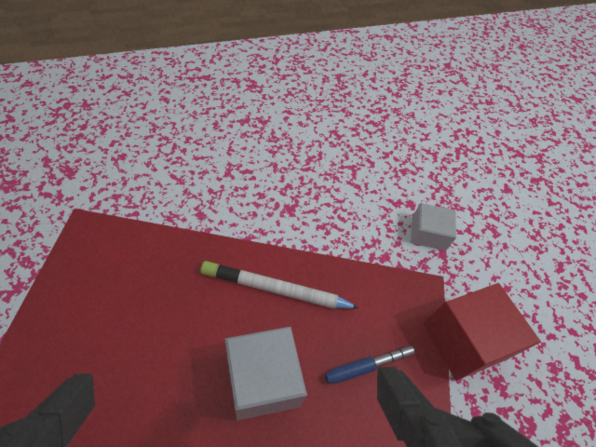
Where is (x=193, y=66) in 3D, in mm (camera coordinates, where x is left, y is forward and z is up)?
(111, 430, 165)

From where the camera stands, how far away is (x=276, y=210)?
0.340 metres

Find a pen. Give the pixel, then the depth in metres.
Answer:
(275, 286), 0.292 metres

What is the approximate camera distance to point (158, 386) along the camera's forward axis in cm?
25.6

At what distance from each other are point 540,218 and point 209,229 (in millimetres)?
275

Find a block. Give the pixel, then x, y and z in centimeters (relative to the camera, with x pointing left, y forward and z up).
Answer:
[479,331], at (-10.7, 25.7, -6.4)

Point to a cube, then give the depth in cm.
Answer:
(264, 372), 23.0 cm

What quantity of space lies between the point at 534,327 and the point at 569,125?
23.5 cm

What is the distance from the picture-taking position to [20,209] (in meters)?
0.314

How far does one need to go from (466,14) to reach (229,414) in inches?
76.68

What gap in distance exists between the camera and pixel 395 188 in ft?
1.200

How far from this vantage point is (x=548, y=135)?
16.64 inches

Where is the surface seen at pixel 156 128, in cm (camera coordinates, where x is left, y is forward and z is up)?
(13.1, 37.6, 8.8)

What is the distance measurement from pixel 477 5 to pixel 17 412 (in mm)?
2102

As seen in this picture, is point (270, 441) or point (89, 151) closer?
point (270, 441)

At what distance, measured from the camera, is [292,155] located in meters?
0.375

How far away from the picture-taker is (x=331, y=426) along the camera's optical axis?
0.840 feet

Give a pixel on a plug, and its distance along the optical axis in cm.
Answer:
(366, 365), 27.0 cm

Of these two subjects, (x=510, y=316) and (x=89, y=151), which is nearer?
(x=510, y=316)

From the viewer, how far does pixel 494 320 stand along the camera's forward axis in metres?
0.262
